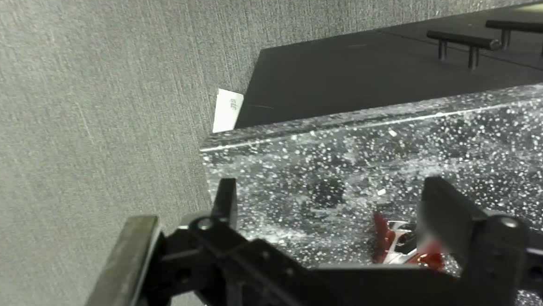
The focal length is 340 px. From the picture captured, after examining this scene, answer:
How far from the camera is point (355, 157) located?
251mm

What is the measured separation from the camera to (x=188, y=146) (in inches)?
32.42

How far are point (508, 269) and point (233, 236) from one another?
7.5 centimetres

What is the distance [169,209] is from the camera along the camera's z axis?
888 mm

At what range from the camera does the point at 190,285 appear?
0.115 meters

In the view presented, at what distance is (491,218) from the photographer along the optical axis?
0.120 m

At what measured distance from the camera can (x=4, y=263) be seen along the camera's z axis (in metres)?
0.969

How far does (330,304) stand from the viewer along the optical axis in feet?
0.236

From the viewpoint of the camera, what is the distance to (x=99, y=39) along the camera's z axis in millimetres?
742

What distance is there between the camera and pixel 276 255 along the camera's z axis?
0.092 m

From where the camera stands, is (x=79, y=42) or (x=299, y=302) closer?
(x=299, y=302)

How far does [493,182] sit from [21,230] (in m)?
1.093

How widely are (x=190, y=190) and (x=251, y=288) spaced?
2.626 ft

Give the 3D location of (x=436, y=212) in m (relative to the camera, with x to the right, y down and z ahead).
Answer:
(0.072, 0.026, 0.148)

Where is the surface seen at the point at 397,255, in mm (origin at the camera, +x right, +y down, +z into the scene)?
(104, 85, 283)

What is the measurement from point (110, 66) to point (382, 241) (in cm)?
70.9

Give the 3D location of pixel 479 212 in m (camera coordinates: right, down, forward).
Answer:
(0.078, 0.022, 0.128)

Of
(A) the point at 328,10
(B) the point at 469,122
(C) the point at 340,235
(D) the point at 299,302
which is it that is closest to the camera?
(D) the point at 299,302

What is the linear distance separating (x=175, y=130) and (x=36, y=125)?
33.3 cm

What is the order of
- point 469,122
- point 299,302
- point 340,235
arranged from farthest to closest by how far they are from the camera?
point 340,235 → point 469,122 → point 299,302

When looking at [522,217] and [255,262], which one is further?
[522,217]

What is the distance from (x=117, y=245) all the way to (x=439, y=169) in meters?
0.229

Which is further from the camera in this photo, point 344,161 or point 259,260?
point 344,161
